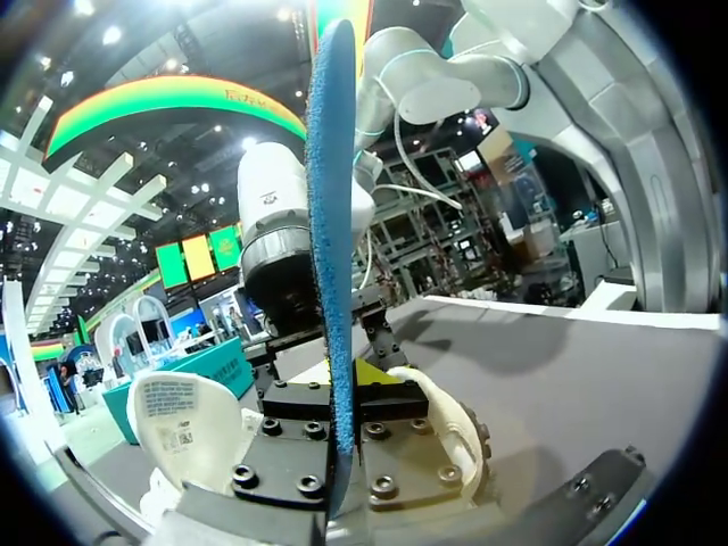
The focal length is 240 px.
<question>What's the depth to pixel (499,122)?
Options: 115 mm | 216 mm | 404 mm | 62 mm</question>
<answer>404 mm</answer>
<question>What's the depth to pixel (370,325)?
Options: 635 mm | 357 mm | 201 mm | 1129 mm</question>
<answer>201 mm</answer>
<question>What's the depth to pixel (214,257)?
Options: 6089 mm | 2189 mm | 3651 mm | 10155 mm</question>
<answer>6089 mm</answer>
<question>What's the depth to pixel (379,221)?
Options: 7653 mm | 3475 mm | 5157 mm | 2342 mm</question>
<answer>2342 mm</answer>
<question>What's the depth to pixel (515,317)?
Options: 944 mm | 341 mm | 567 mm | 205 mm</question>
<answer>341 mm</answer>
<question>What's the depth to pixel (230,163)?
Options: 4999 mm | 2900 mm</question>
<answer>4999 mm</answer>
